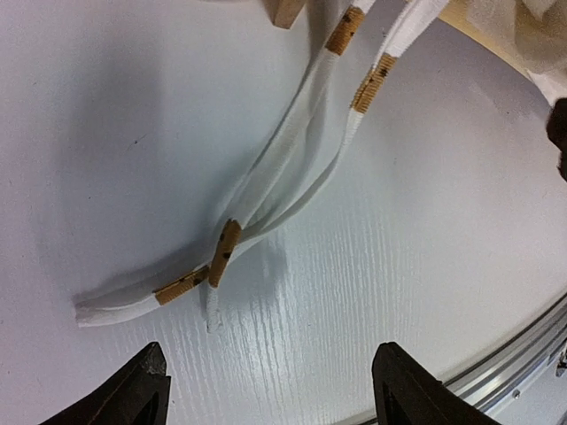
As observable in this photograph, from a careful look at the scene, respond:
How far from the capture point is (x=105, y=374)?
13.5 centimetres

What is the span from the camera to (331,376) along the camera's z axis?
0.565 ft

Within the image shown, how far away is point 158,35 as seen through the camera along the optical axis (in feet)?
0.450

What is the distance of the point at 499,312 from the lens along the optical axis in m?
0.220

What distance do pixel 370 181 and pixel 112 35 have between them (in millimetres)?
171

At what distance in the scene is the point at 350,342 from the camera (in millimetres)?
174

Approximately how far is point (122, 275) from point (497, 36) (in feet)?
0.692

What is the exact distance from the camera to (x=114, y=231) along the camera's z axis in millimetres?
136

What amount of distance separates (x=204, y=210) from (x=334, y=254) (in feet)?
0.251

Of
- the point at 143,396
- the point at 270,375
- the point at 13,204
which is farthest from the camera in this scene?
the point at 270,375

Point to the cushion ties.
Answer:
[258,187]

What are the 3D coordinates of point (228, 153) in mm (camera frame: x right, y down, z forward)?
(-24, -27, 150)

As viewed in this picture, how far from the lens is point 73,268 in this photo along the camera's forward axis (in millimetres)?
130

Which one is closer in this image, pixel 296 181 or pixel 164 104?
pixel 164 104

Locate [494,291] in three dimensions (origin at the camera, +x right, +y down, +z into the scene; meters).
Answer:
(0.198, 0.076, 0.215)

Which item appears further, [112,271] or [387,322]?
[387,322]

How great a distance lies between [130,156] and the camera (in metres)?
0.137

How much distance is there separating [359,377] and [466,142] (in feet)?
0.622
